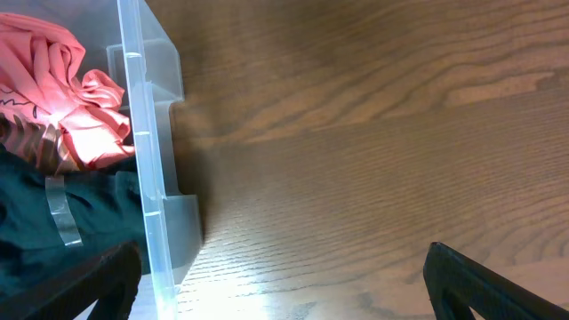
Input: How much should the claw move across and up or down to aim at the container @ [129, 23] in cm?
Output: 10.2 cm left, 7.4 cm up
Input: The black garment @ [101, 192] sideways from the fingers: how far in cm?
Output: 14.8 cm left
Input: How far should I advance the hand so its fingertips are level with the pink garment @ [64, 125] in cm?
Output: approx. 17.1 cm
